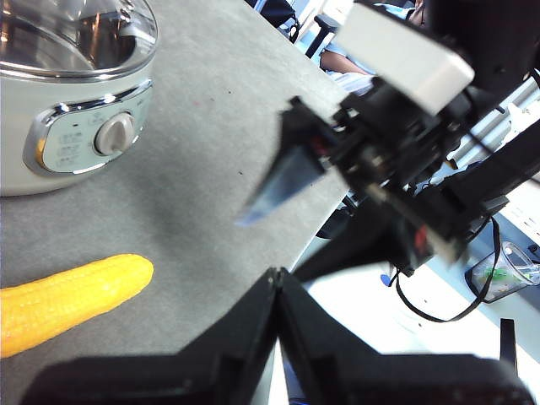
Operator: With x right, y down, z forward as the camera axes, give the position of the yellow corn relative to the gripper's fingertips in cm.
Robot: -15.5, 4.0, 13.1
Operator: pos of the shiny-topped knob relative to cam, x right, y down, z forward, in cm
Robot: -13.2, -5.4, 31.4
